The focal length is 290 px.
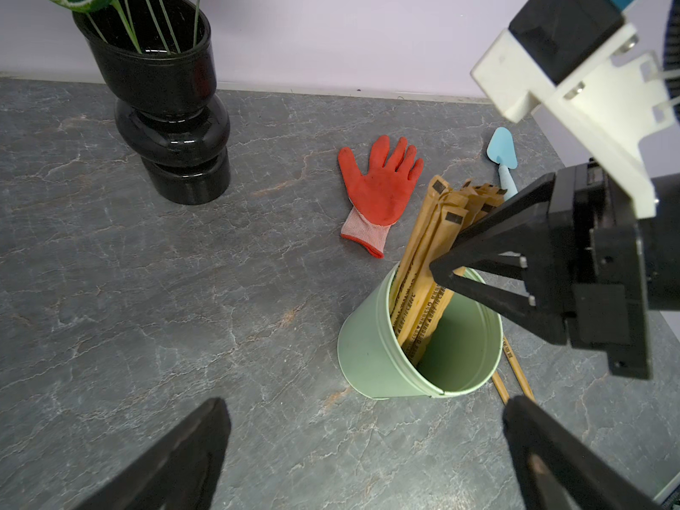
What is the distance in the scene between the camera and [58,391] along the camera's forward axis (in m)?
0.275

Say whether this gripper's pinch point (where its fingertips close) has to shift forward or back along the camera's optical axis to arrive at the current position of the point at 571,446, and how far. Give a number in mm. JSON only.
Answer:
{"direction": "back", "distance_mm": 29}

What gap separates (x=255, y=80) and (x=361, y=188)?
0.883ft

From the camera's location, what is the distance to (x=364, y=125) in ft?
1.689

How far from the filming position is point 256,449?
0.287 metres

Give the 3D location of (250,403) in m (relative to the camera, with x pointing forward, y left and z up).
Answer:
(0.301, 0.090, -0.142)

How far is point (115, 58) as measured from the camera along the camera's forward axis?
0.227m

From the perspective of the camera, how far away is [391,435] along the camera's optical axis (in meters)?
0.317

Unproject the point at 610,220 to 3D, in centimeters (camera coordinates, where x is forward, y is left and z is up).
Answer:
(10.0, -10.2, 1.2)

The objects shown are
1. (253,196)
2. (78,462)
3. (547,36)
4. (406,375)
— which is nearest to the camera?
(547,36)

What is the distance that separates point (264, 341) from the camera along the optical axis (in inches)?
12.94

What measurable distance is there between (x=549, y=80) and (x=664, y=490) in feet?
1.892

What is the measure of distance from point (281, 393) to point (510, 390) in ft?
0.975

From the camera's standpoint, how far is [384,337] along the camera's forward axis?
20.4cm

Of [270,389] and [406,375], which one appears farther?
[270,389]

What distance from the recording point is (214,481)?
0.091 m

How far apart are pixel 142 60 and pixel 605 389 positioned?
66.6 cm

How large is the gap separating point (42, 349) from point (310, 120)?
421mm

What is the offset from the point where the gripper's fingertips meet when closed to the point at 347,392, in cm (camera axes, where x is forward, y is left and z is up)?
(23.0, -0.3, -9.6)

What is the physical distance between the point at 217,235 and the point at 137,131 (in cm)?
12.5

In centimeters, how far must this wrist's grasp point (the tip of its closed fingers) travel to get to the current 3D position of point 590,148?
12.4

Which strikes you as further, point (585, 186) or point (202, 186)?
point (202, 186)

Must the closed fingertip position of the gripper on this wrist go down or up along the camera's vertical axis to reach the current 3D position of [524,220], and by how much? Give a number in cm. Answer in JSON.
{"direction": "up", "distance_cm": 6.3}

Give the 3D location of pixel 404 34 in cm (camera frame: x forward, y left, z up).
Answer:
(50.5, -11.8, 37.2)

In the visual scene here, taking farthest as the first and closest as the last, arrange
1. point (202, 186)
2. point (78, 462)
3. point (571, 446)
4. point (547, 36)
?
point (202, 186)
point (78, 462)
point (547, 36)
point (571, 446)

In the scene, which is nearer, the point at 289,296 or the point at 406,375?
the point at 406,375

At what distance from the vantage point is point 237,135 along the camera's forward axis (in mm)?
438
